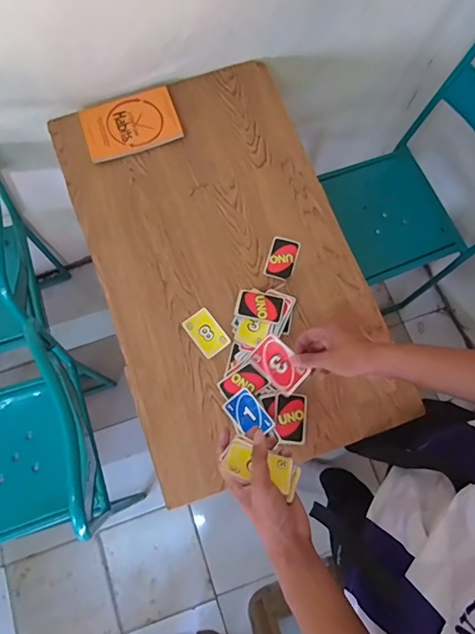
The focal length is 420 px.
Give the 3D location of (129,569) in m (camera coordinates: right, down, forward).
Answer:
(-0.323, 0.751, 1.254)

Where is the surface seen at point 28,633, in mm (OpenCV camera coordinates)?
(-597, 902, 1203)

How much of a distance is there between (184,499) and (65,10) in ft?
2.727

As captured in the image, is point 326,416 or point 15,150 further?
point 15,150

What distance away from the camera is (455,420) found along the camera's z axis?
60.6 cm

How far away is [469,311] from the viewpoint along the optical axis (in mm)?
1316

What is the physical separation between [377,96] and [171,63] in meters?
0.626

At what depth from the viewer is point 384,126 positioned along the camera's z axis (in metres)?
1.270

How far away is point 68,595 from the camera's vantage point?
1.238 m

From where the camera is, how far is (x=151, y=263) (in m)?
0.807

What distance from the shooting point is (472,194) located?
116.7cm

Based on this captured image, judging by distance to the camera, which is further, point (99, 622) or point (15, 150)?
point (99, 622)

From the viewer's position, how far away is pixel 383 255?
3.570ft

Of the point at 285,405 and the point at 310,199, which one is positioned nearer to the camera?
the point at 285,405

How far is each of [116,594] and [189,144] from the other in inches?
49.25

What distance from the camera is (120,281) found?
797 millimetres

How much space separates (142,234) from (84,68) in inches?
13.04

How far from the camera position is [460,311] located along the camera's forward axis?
1.355 m

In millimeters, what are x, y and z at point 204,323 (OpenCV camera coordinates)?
(-61, 12, 777)

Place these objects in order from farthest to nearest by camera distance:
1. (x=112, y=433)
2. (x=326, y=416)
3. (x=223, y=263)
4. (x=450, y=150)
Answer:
(x=112, y=433), (x=450, y=150), (x=223, y=263), (x=326, y=416)

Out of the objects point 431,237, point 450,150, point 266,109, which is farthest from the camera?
point 450,150

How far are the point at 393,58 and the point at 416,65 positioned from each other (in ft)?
0.215

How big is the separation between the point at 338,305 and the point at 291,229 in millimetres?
175
